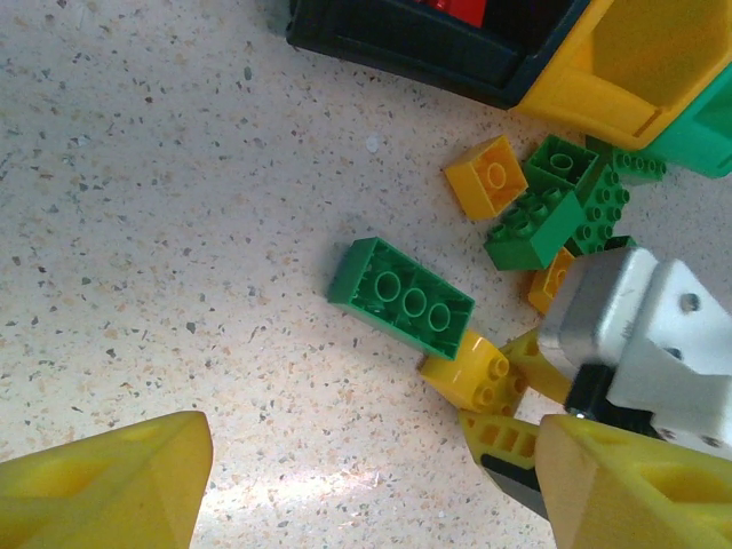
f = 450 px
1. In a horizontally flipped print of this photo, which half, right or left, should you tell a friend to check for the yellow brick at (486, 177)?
left
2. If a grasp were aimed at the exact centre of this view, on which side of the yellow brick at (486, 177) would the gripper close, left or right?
left
